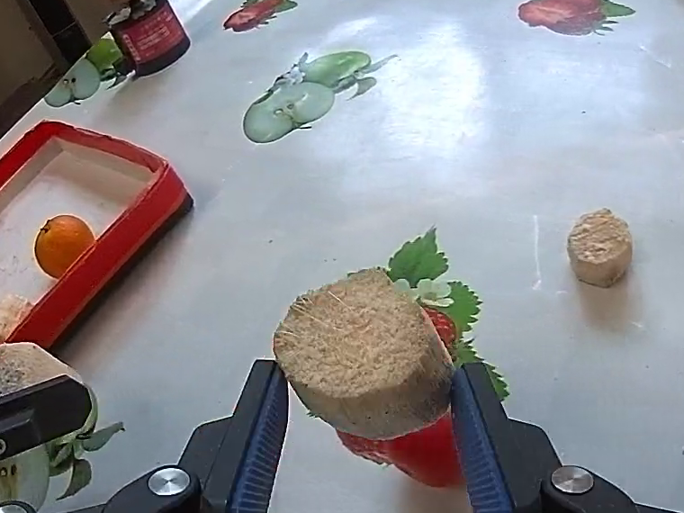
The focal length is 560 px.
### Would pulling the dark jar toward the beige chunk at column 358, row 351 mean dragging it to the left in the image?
no

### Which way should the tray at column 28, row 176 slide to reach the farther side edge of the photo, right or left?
right

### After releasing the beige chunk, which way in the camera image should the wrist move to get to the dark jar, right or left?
left

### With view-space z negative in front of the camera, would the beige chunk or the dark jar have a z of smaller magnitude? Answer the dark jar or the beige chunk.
the beige chunk

